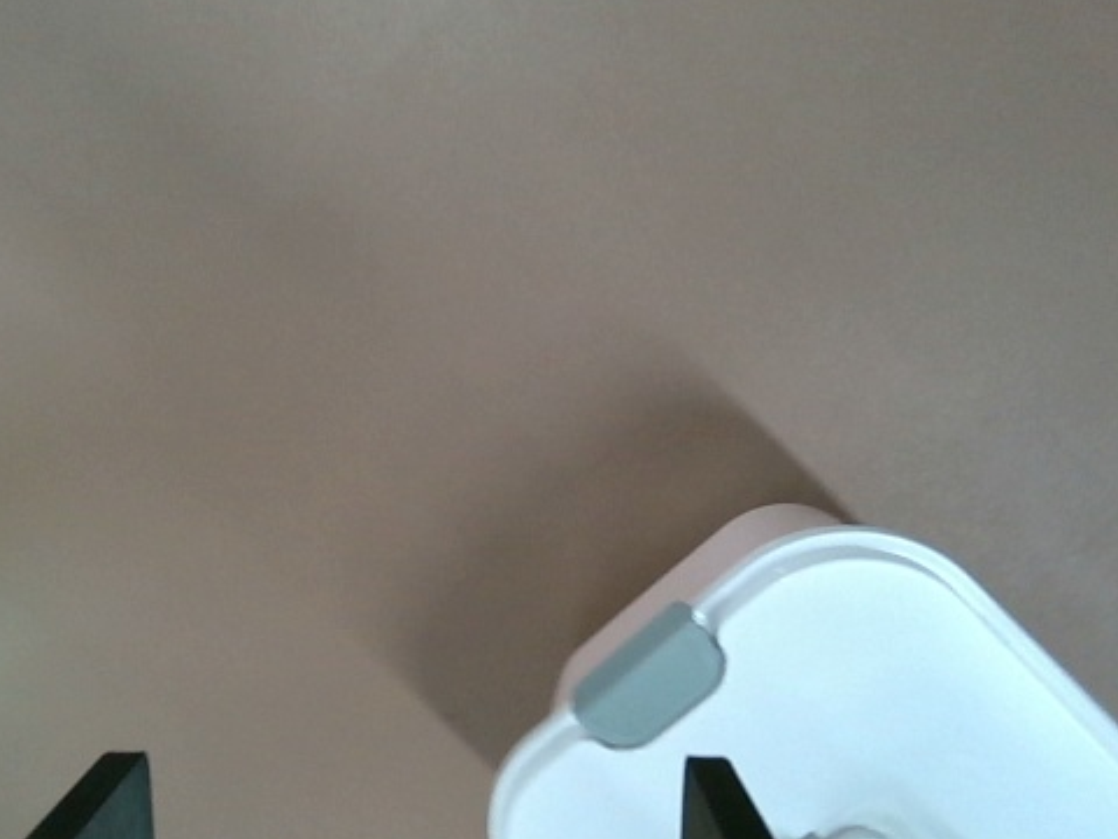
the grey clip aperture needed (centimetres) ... 4
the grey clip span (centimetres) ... 7
